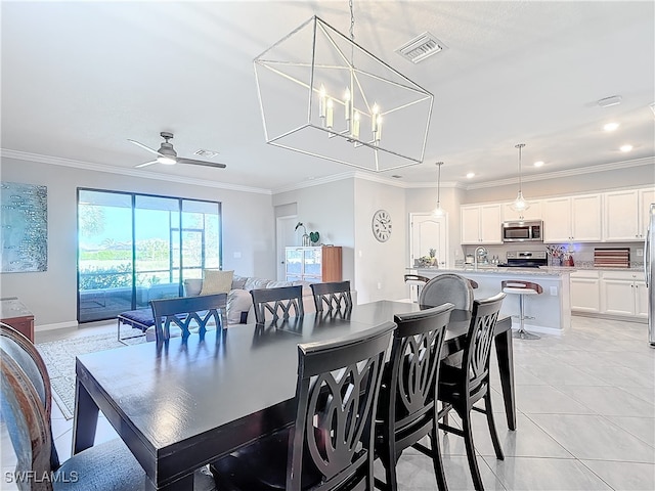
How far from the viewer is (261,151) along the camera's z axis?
5.28 m

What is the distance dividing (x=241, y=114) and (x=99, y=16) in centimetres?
166

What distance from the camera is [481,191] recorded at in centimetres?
778

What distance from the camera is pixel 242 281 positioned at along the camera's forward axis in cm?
568

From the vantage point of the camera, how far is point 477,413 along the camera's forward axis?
8.91ft

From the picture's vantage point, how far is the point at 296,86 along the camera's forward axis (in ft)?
10.3

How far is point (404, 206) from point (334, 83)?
16.9 feet

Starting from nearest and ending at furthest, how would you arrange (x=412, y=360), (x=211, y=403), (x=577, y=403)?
1. (x=211, y=403)
2. (x=412, y=360)
3. (x=577, y=403)

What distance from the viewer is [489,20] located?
222 cm

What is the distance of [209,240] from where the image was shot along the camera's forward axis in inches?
295

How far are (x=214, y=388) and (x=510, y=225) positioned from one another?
279 inches

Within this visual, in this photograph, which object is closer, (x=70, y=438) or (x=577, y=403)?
(x=70, y=438)

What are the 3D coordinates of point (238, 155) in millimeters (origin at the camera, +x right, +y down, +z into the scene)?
(-1396, -1412, 5484)

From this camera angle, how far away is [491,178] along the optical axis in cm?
729

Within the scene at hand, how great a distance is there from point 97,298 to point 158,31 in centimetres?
529

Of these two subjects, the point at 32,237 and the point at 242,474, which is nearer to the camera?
the point at 242,474

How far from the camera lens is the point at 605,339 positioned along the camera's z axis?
466 centimetres

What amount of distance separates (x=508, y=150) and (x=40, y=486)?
592 centimetres

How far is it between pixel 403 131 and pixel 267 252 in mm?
5076

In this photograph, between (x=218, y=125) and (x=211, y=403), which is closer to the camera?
(x=211, y=403)

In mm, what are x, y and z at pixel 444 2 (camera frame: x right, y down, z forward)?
(689, -1430, 2047)

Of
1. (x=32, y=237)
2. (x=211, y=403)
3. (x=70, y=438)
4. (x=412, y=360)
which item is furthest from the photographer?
(x=32, y=237)

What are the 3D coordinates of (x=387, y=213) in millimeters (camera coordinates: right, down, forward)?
(1283, -691, 7457)
